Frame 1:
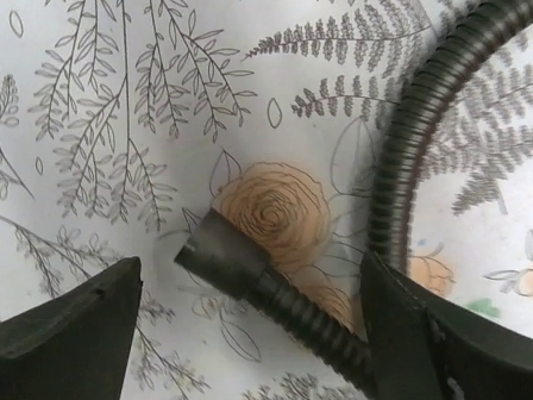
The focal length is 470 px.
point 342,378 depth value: 6.9 inches
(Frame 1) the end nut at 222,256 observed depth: 5.7 inches
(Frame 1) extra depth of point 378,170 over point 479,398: 3.2 inches
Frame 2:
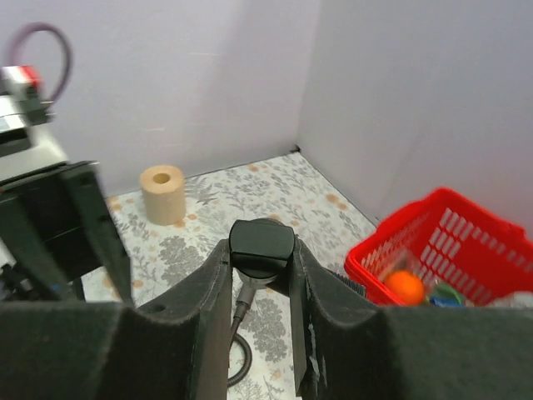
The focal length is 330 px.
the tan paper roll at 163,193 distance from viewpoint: 29.0 inches
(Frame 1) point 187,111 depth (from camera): 6.1 inches
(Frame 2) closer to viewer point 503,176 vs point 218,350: point 218,350
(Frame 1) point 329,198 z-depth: 6.3 inches
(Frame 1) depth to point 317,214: 6.3 inches
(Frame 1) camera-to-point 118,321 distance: 4.7 inches
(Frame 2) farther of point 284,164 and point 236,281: point 284,164
